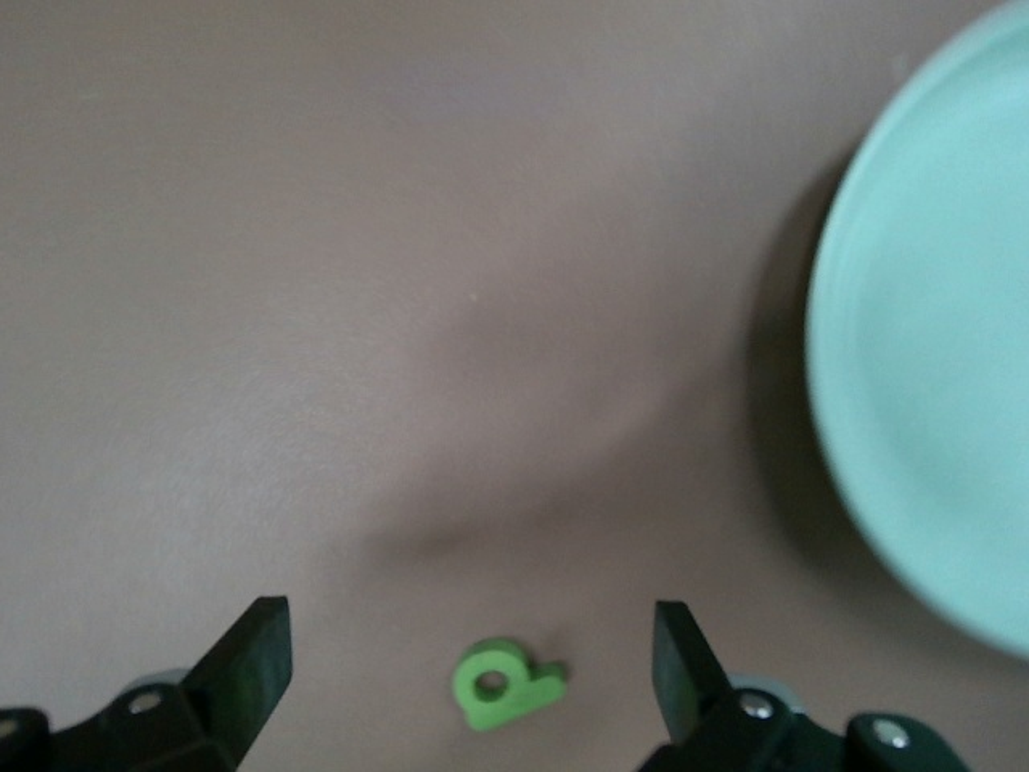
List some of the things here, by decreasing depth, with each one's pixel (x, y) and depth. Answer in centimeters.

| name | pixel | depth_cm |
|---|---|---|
| green letter toy | [494, 684] | 20.5 |
| turquoise plate | [917, 343] | 19.8 |

